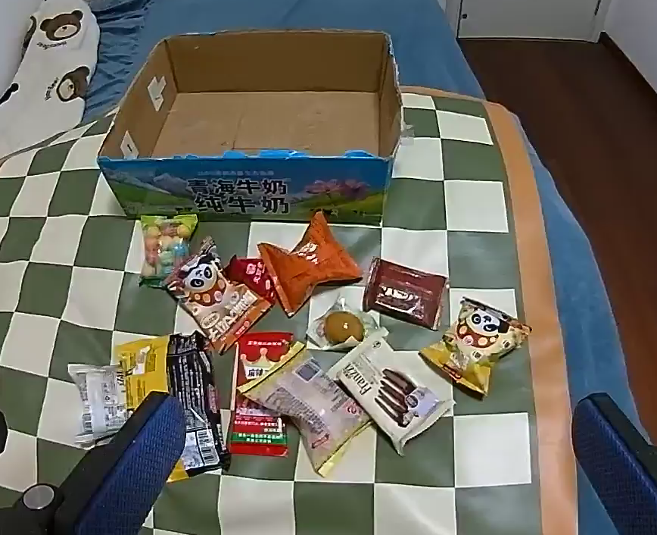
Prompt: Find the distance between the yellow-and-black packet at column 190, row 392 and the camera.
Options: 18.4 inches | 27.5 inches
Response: 18.4 inches

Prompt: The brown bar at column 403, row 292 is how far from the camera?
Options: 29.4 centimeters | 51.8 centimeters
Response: 51.8 centimeters

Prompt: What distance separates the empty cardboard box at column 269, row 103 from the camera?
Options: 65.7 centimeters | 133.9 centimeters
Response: 65.7 centimeters

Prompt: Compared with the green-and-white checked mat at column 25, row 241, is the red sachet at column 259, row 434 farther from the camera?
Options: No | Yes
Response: No

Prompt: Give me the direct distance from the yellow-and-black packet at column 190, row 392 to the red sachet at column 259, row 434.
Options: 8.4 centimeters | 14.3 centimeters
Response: 8.4 centimeters

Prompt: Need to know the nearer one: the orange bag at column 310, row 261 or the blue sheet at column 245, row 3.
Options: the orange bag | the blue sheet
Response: the orange bag

